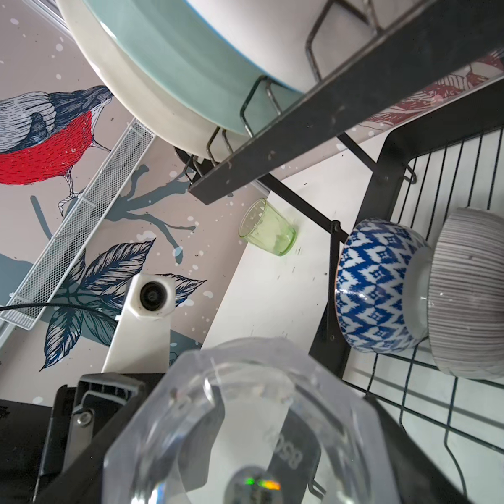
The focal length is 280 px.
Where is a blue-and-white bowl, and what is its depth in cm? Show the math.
Pixel: (382, 245)
Edges: (377, 352), (387, 222)
Span in pixels = √((387 − 377)² + (352 − 222)²) = 130 px
True span ≈ 10.2 cm
Distance = focal length × true span / span in pixels = 280 × 10.2 / 130 = 22.0 cm
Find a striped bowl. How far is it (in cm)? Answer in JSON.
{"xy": [486, 247], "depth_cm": 16.3}
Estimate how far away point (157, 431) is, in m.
0.066
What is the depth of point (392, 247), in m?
0.221
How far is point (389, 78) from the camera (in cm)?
7.6
